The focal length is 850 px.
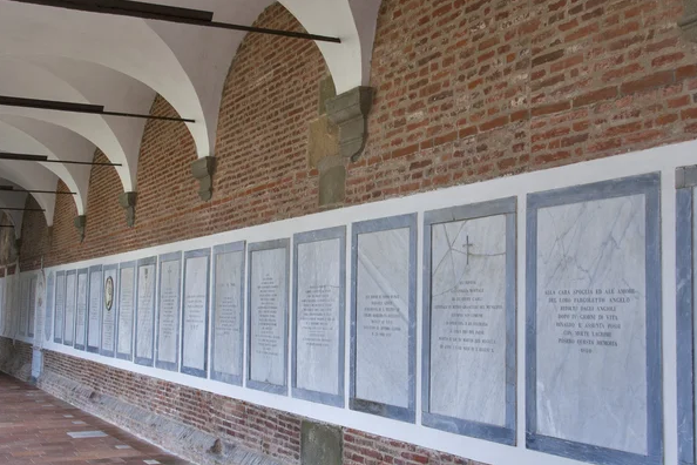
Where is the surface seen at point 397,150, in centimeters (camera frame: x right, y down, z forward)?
(33, -55, 574)

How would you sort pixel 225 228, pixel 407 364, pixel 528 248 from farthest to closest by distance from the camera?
1. pixel 225 228
2. pixel 407 364
3. pixel 528 248

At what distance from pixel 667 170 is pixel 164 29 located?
571cm

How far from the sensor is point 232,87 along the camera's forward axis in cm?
859

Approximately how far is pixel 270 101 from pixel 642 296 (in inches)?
182

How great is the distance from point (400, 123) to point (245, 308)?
2.88 metres

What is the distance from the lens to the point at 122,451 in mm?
9472

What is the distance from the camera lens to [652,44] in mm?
3921

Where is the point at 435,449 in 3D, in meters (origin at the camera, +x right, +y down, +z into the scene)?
(0.52, 1.29, 5.07)

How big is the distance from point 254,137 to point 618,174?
15.1ft

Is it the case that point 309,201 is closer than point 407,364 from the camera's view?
No

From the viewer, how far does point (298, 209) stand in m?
7.02

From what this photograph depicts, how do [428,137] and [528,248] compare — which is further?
[428,137]

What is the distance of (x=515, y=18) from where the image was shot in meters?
4.75

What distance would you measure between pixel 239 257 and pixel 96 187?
668cm

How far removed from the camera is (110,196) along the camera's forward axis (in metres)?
13.0

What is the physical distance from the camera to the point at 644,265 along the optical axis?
380cm

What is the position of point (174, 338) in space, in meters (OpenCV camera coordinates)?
(-1.98, 1.21, 9.68)

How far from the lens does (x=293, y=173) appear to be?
7144mm

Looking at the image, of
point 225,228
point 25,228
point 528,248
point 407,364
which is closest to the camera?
point 528,248

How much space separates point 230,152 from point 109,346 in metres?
5.04

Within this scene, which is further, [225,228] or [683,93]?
[225,228]

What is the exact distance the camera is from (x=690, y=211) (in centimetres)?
361
